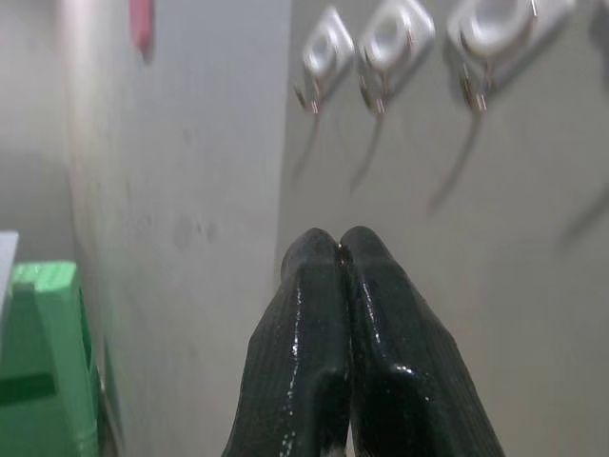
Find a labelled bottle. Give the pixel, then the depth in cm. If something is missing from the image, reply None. None
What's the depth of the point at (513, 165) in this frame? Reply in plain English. Seen from the camera, the point at (513, 165) lies at a depth of 16.0 cm.
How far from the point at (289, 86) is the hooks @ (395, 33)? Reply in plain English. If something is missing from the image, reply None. The real-world distance between the hooks @ (395, 33) and the point at (289, 86) is approximately 10.8 cm.
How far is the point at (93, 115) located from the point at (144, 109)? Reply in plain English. In the real scene, the point at (93, 115) and the point at (144, 109) are separated by 43.5 cm, point to point.
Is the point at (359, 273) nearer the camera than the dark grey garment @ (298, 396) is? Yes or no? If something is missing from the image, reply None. None
